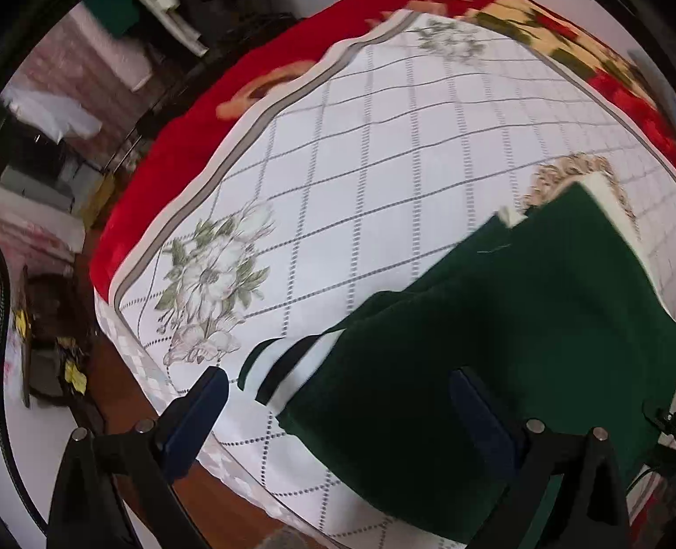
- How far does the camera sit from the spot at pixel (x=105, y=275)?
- The camera sees the spot at pixel (x=105, y=275) at a depth of 272 mm.
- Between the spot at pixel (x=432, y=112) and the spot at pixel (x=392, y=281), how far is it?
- The straight-line distance between the spot at pixel (x=392, y=281) and the spot at pixel (x=432, y=112) is 216 mm.
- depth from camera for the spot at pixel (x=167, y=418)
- From the viewpoint of this photo, the spot at pixel (x=167, y=418) is 64 mm away.
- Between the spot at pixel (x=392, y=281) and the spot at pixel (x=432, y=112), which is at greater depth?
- Comparing how far the spot at pixel (x=392, y=281) and the spot at pixel (x=432, y=112) are from the camera, the farther is the spot at pixel (x=432, y=112).
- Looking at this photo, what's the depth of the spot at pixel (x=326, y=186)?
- Measured from the camera, the spot at pixel (x=326, y=186) is 265 mm away.
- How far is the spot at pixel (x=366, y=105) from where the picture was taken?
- The camera depth at the spot at pixel (x=366, y=105) is 286 mm.
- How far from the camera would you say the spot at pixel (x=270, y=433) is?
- From where the picture was taken, the spot at pixel (x=270, y=433) is about 195 mm away.
